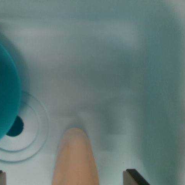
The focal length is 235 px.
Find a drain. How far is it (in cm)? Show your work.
Position in the image: (17, 127)
Edges: (6, 161), (41, 104)
Span in the image = sqrt((41 - 6)^2 + (161 - 104)^2) = 67 px
True span ≈ 5.3 cm
Depth = focal length * true span / span in the image = 235 * 5.3 / 67 = 18.6 cm
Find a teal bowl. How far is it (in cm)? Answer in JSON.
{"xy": [4, 88], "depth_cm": 17.3}
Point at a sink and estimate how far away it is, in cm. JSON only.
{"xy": [102, 61], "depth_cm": 17.9}
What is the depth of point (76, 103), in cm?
18.3
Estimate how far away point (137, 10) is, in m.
0.141
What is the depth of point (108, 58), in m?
0.179
